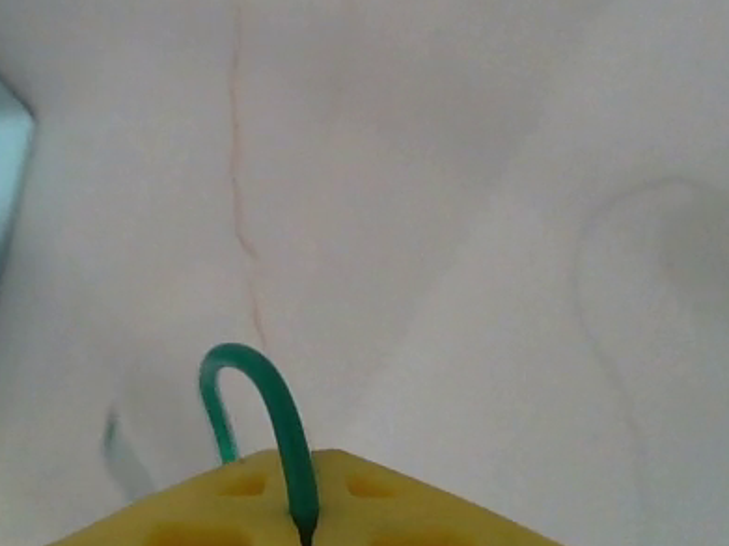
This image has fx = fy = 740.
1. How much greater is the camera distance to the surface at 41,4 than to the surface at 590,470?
7.9 cm
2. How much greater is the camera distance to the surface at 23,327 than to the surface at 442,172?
12.8 cm
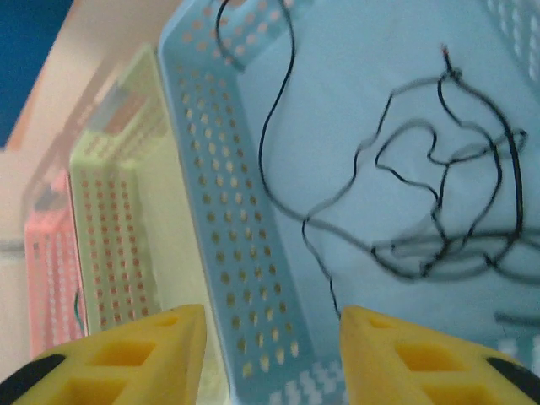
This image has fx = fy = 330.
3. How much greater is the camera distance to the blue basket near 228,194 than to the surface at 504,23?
8.4 cm
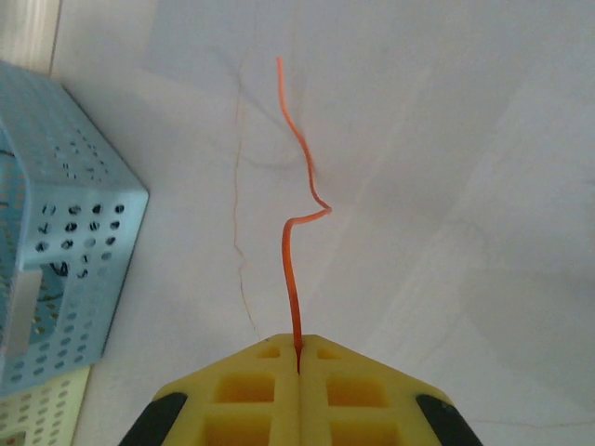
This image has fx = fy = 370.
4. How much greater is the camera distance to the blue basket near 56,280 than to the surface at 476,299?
14.0 cm
